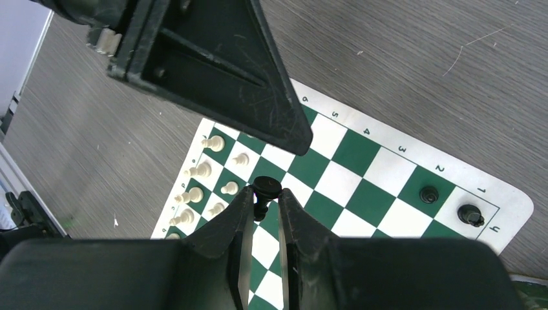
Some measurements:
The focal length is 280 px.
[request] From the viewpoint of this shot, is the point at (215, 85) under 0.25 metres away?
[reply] Yes.
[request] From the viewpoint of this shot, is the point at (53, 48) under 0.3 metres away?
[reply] No.
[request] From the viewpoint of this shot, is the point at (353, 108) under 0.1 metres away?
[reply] No.
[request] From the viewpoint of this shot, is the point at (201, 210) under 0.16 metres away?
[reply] No.
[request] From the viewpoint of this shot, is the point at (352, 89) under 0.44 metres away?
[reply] Yes.
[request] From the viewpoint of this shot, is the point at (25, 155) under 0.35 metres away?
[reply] No.
